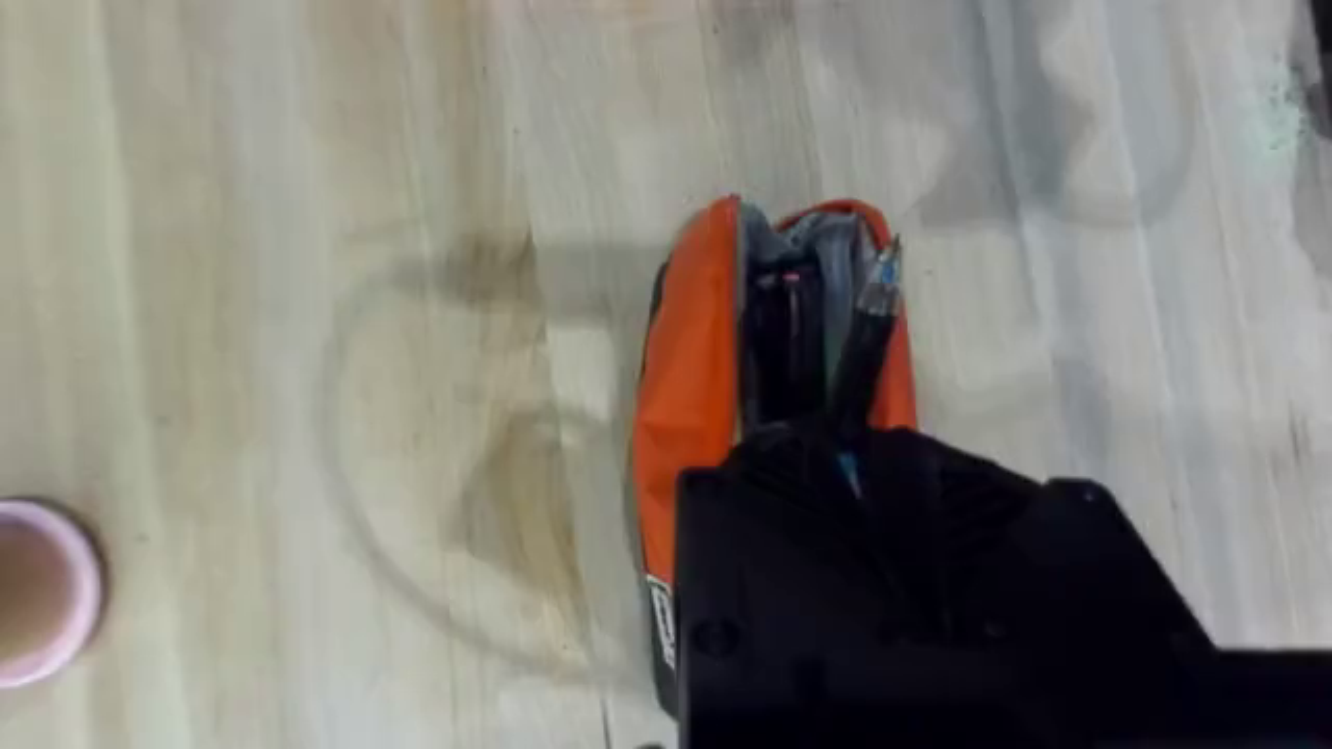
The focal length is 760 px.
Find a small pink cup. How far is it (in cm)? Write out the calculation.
Position in the image: (32, 593)
Edge pixels: (55, 502), (55, 673)
Size in pixels = 673 − 502 = 171 px
True size ≈ 7.3 cm
Depth = focal length × true size ÷ size in pixels = 760 × 7.3 ÷ 171 = 32.4 cm
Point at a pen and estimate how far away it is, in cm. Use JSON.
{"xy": [868, 329], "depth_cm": 19.0}
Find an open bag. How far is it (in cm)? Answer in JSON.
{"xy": [698, 425], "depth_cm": 26.5}
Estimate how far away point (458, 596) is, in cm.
34.1
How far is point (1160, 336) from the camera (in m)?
0.353
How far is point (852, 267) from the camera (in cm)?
29.7
